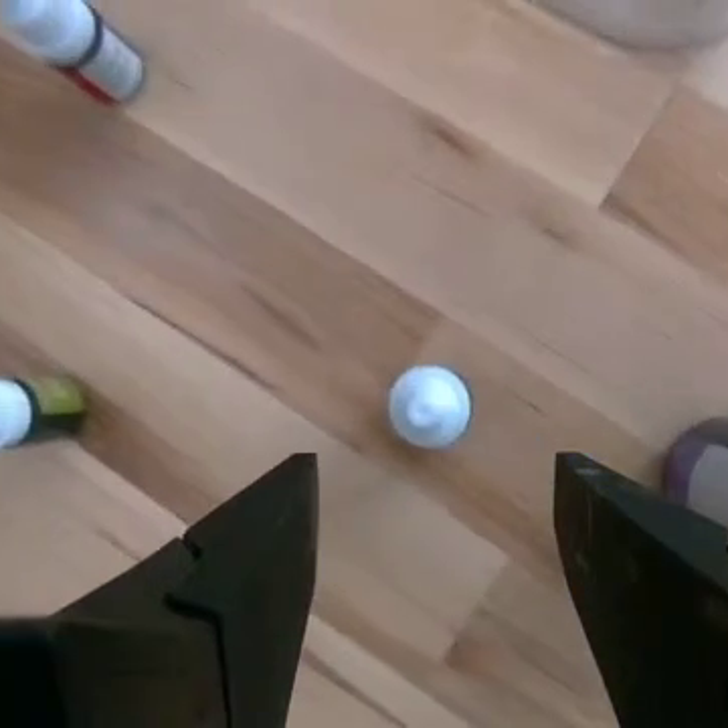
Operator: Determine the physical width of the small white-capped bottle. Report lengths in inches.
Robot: 0.7 inches
